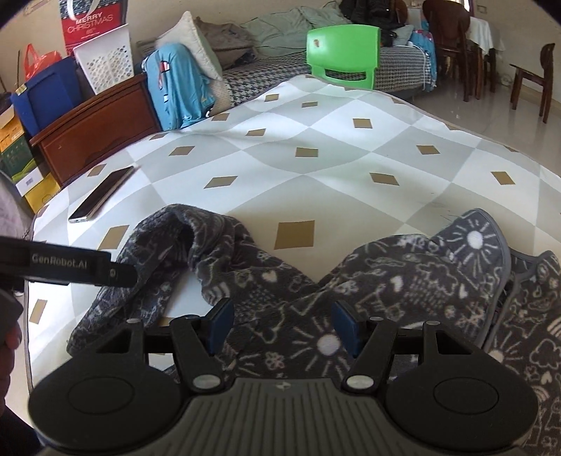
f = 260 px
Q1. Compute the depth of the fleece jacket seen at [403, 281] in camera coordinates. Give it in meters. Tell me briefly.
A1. Looking through the camera, the fleece jacket seen at [403, 281] is about 0.18 m away.

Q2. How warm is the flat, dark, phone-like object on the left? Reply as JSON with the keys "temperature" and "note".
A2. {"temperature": null, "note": "can't tell from a photo"}

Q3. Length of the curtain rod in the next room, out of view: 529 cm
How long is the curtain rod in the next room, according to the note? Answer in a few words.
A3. 529 cm long

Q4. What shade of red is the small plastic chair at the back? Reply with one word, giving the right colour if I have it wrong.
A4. Green

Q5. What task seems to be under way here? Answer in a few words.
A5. Folding or arranging a garment

